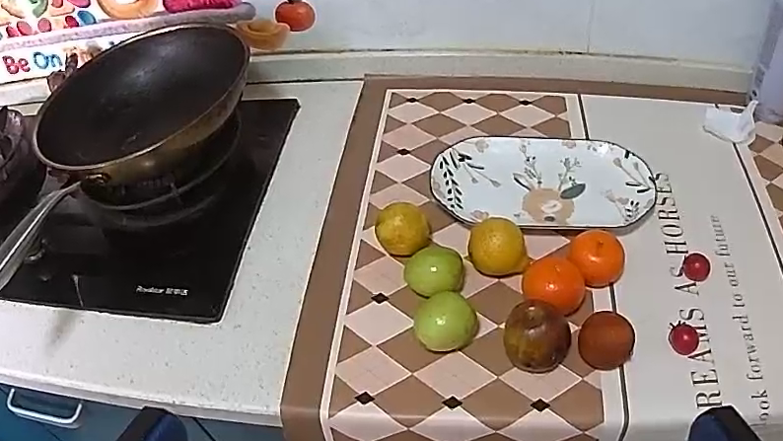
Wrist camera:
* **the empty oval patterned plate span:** 0.284 m
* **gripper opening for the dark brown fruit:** 0.067 m
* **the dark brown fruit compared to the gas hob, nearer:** the dark brown fruit
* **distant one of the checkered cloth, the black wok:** the black wok
